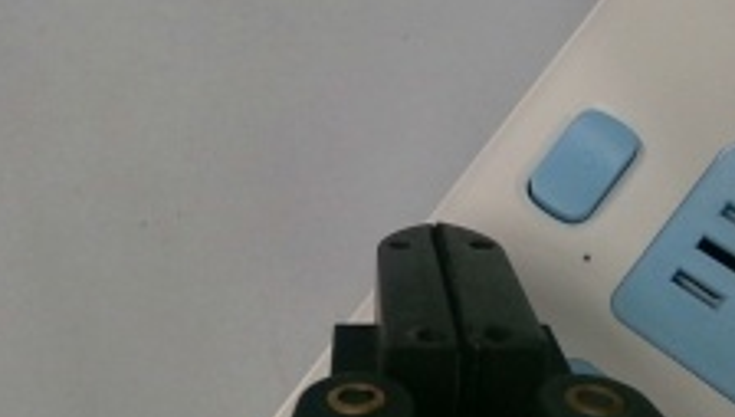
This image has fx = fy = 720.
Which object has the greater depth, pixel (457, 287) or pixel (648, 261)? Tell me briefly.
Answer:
From the camera's viewpoint, the farther of pixel (457, 287) and pixel (648, 261) is pixel (648, 261).
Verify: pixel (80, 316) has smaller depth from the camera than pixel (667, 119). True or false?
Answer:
false
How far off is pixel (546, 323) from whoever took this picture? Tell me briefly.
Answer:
Relative to the camera, pixel (546, 323) sits at a depth of 11.0 centimeters.
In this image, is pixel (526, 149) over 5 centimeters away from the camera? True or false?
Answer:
true
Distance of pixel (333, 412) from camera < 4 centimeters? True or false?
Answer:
false
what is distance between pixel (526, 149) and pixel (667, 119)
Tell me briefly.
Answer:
A string stretched from pixel (526, 149) to pixel (667, 119) would measure 2.2 centimeters.
